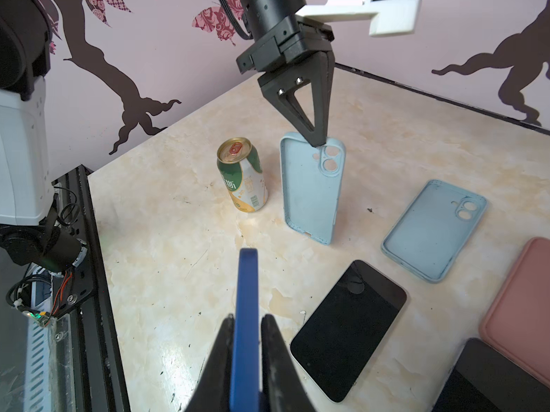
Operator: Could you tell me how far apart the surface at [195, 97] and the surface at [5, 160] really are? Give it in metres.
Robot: Around 0.551 metres
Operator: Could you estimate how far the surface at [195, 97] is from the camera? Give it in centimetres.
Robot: Around 70.6 centimetres
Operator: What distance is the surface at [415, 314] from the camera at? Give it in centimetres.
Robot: Around 30.2 centimetres
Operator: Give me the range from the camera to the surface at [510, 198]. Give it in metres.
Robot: Around 0.367 metres
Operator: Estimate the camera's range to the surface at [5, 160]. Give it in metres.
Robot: Around 0.233 metres
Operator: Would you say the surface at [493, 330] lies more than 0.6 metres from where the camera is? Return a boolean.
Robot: False
